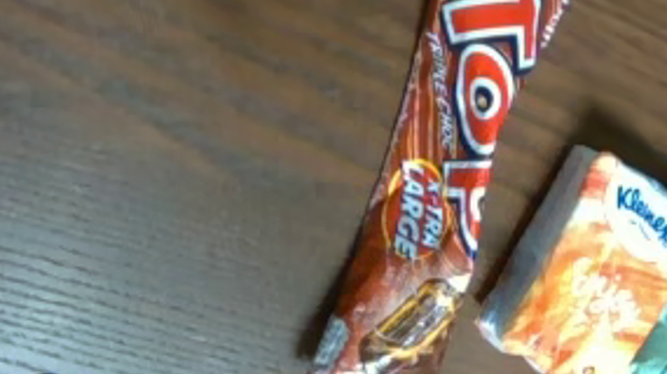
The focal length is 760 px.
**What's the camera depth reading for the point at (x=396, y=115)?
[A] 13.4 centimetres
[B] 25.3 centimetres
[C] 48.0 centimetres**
B

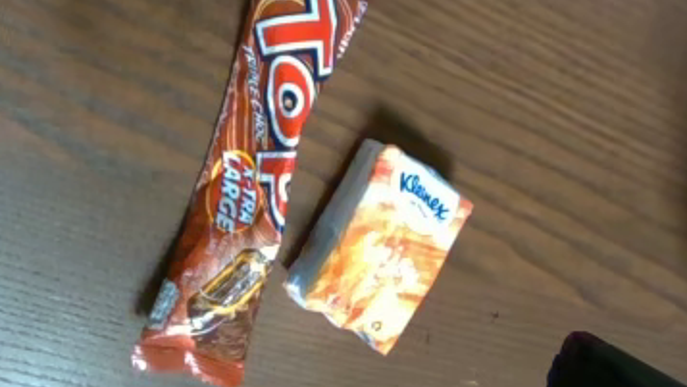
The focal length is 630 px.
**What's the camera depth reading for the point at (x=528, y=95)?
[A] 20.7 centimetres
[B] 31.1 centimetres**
B

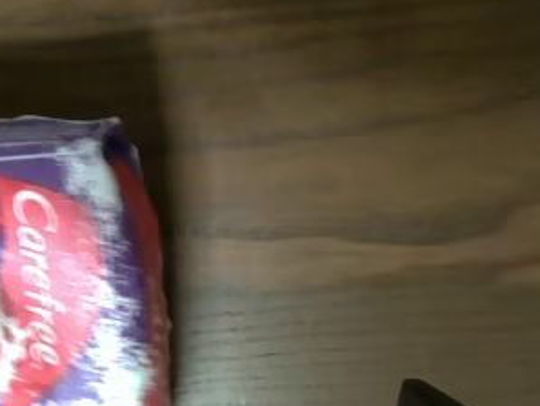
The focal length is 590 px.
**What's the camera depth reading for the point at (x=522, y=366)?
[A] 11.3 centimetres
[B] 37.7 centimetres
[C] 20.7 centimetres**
C

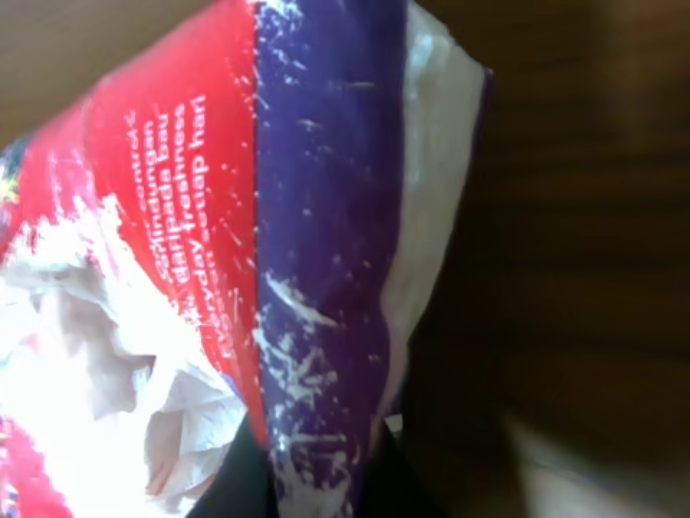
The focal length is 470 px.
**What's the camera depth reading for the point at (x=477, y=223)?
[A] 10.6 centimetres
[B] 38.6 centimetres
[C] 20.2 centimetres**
A

